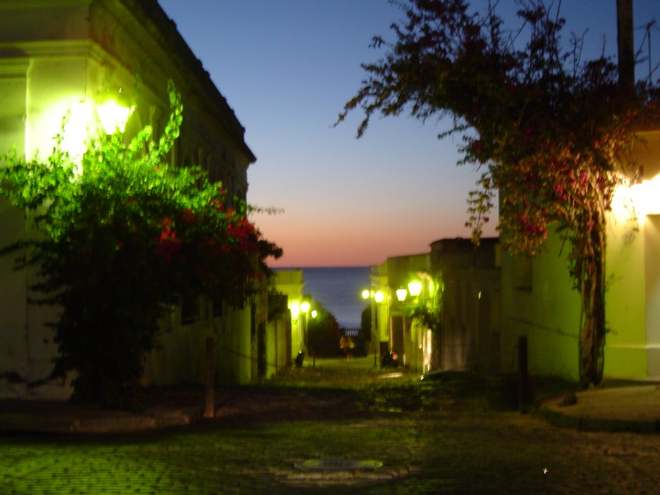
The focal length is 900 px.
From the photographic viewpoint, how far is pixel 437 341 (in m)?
27.3

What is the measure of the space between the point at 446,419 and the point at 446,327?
47.6ft

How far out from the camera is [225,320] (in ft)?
79.5

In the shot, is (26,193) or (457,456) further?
(26,193)

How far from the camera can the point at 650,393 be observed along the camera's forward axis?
40.0 feet

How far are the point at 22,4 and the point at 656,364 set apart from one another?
10850 mm

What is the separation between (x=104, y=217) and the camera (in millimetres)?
11297

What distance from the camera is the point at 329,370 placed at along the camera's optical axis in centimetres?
3556

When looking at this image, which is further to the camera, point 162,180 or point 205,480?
point 162,180

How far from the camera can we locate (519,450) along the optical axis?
8938 mm

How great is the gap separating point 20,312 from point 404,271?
77.7 feet

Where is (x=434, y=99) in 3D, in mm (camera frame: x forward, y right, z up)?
(13070, 1525, 2154)

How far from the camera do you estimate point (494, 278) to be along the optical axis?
72.4 feet

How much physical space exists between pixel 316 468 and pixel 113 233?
473cm

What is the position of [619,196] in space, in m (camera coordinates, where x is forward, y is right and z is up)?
(13.84, 4.46, 0.78)

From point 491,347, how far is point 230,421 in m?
11.5

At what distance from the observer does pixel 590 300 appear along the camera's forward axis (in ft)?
44.7

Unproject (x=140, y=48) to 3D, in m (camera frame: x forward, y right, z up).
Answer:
(15.36, -3.25, 3.40)

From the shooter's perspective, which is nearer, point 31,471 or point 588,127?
point 31,471

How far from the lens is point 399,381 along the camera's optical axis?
24.2 meters

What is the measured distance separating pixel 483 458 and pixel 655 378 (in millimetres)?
6323
